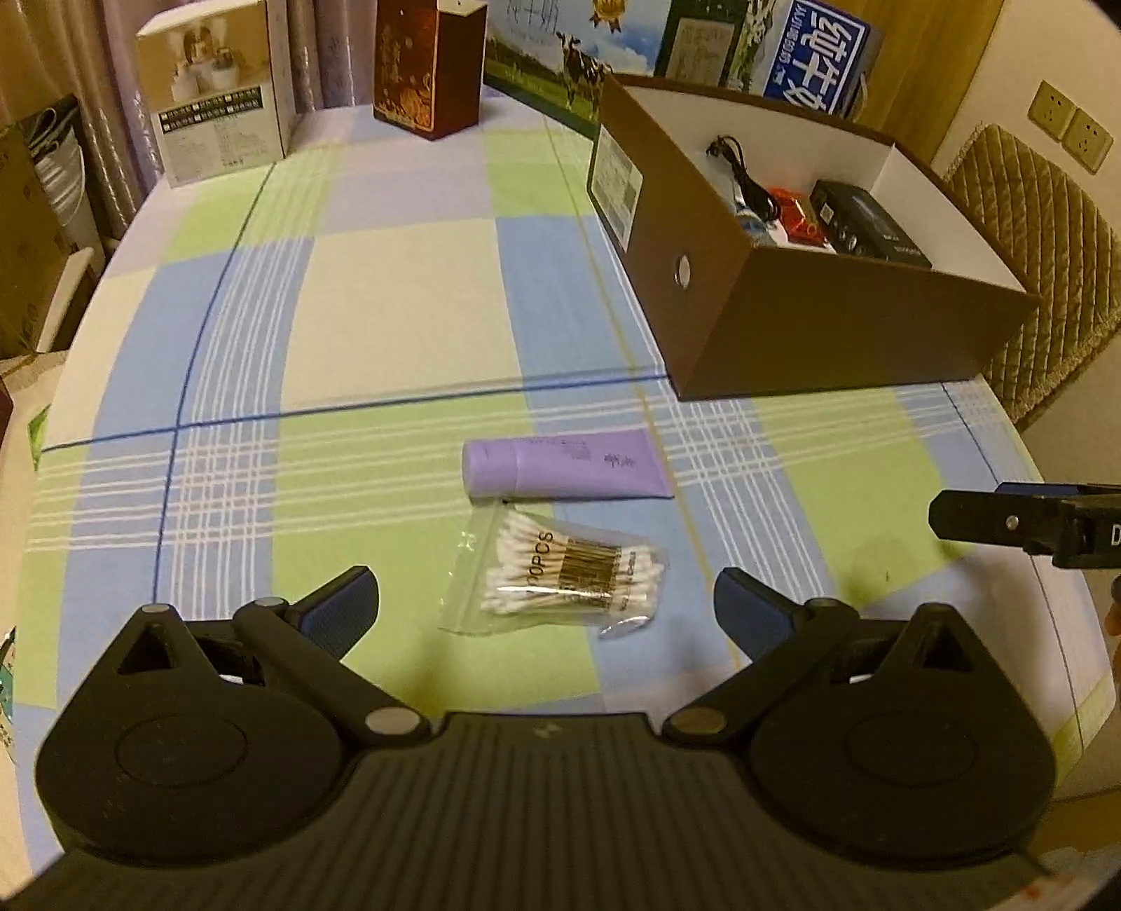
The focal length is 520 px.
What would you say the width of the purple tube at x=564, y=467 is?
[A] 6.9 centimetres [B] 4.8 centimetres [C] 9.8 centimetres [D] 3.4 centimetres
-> [D] 3.4 centimetres
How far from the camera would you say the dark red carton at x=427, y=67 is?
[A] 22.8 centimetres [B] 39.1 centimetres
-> [B] 39.1 centimetres
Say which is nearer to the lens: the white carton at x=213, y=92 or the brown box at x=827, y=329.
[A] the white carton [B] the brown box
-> [B] the brown box
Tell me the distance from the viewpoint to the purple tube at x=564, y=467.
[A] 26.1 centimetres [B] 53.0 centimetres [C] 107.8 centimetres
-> [A] 26.1 centimetres
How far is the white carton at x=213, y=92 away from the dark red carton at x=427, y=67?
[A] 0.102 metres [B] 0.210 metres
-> [B] 0.210 metres
